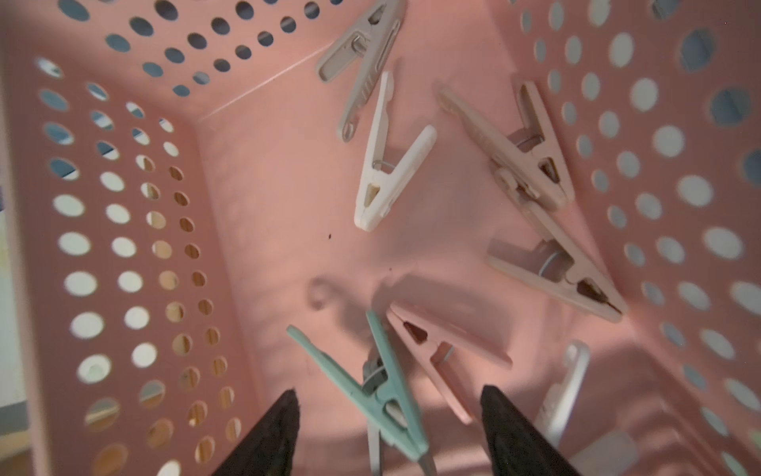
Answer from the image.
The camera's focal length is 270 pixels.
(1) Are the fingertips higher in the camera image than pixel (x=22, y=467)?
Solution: Yes.
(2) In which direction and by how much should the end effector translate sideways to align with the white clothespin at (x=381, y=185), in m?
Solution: It's 0.002 m left.
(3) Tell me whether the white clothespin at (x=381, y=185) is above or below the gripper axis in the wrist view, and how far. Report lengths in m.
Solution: Roughly 0.053 m up.
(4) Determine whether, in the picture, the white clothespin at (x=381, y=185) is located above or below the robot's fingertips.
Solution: In the picture, the white clothespin at (x=381, y=185) is above the robot's fingertips.
